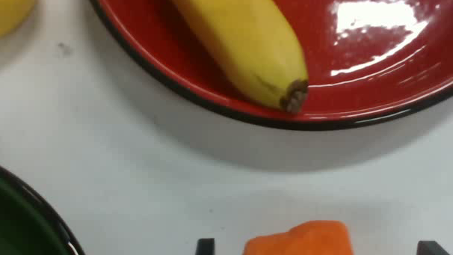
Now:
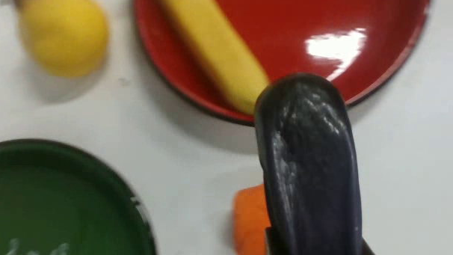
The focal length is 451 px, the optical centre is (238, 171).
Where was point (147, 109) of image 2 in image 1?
[102, 94]
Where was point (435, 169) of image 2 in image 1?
out of view
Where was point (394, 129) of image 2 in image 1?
out of view
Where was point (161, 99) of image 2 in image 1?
[124, 78]
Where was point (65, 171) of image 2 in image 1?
out of view
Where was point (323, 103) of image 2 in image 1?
out of view
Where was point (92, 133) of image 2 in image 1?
[11, 131]
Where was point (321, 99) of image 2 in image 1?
out of view
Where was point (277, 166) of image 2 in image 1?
out of view
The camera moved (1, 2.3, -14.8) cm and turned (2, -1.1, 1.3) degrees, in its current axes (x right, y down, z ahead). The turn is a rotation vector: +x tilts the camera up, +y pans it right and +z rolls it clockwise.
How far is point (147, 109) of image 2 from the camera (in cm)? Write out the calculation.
Match in image 1: (102, 94)
Lens distortion: small
With the camera's turn undone = (102, 94) rotated by (-2, 1.1, -1.3) degrees = (111, 113)
Shift in x = 111 - 147 = -36 px
Pixels from centre = 111 - 238 = -127 px
Depth = (focal length · move right - pixels from centre · move ahead) / shift = (451 · 1 - (-127) · (-14.8)) / (-36) = (451 - 1879.6) / (-36) = -1428.6 / (-36) = 39.7 cm
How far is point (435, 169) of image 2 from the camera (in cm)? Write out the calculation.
Match in image 1: out of view, so can't triangulate
Depth ≈ 36.8 cm
